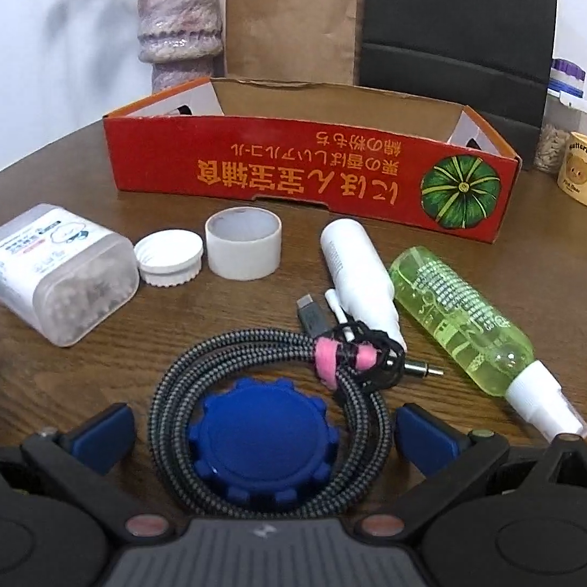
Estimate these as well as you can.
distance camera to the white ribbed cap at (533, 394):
13.7 cm
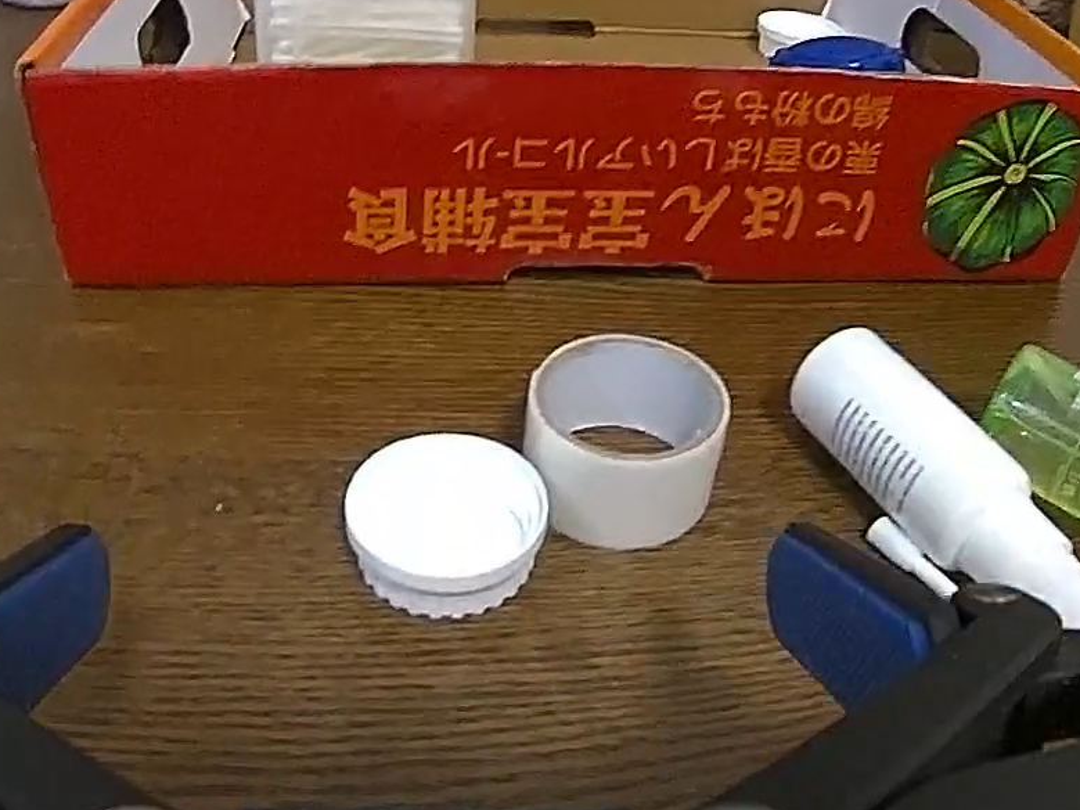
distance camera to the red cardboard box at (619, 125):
27.2 cm
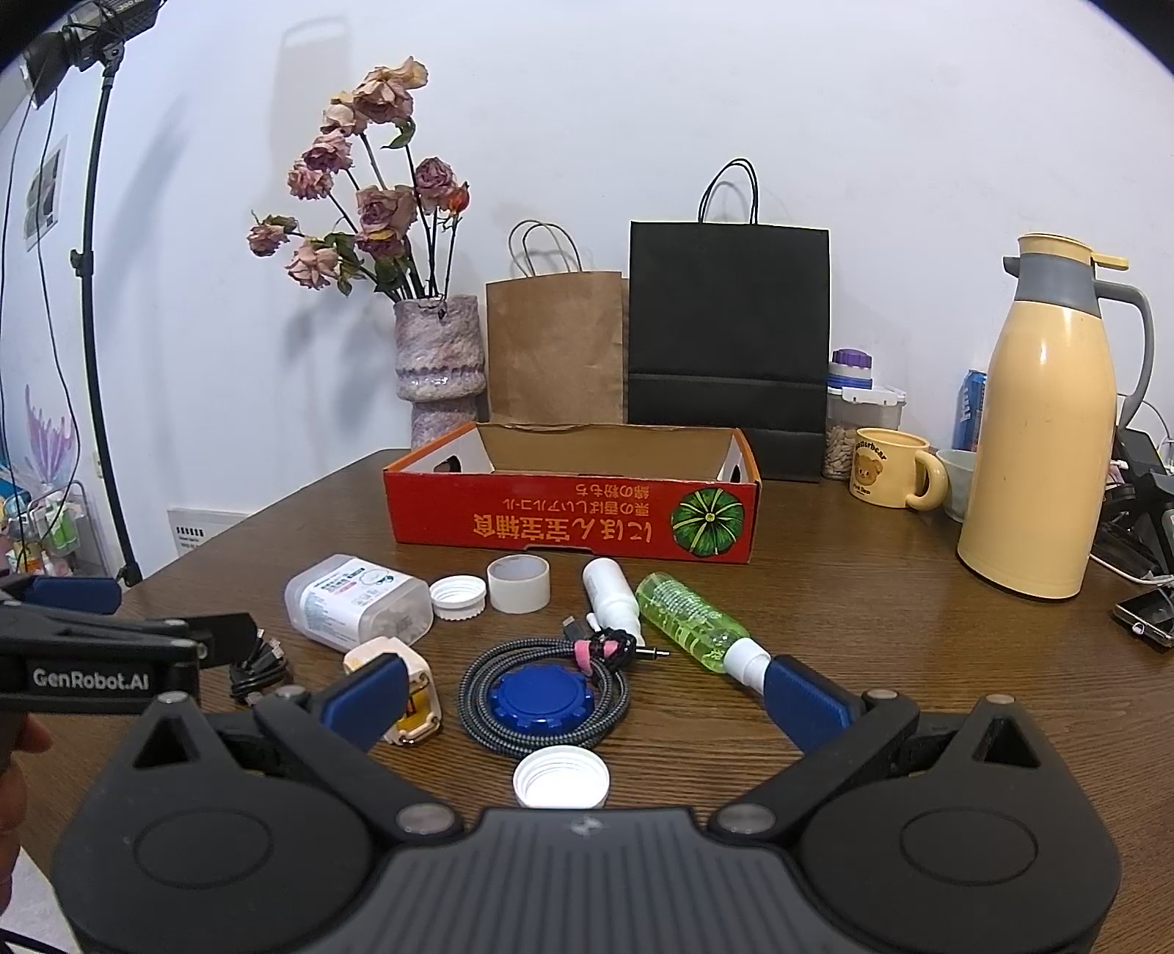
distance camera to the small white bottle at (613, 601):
34.5 cm
